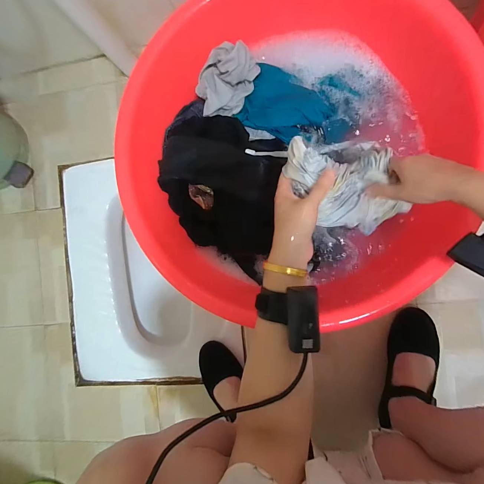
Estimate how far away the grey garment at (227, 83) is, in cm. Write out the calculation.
Endpoints: (242, 42), (205, 116)
Physical size ≈ 15.5 cm
Size in pixels = sqrt((242 - 205)^2 + (116 - 42)^2) = 83 px
Focal length ≈ 280 px
Depth = focal length * physical size / size in pixels = 280 * 15.5 / 83 = 52.3 cm
